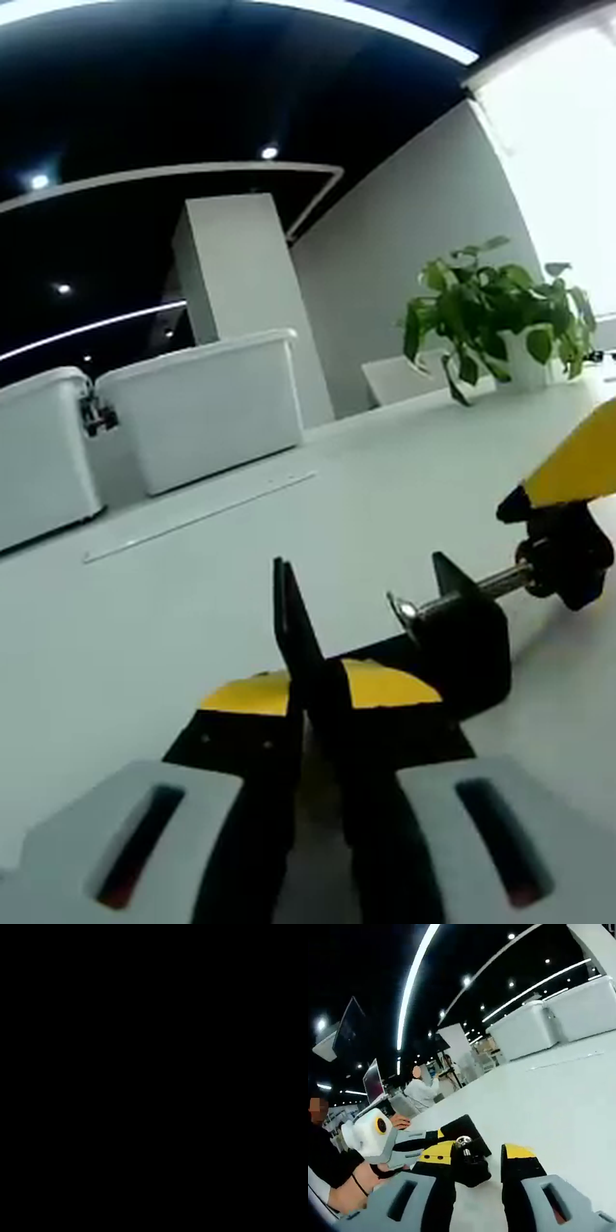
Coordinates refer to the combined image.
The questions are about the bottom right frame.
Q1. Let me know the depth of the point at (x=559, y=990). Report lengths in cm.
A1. 324.7 cm

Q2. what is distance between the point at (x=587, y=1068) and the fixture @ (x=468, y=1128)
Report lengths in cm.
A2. 28.4 cm

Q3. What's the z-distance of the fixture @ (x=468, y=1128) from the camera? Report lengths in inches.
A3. 7.7 in

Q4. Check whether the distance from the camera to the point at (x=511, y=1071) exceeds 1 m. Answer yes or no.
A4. No

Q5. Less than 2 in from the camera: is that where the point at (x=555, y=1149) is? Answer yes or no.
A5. No

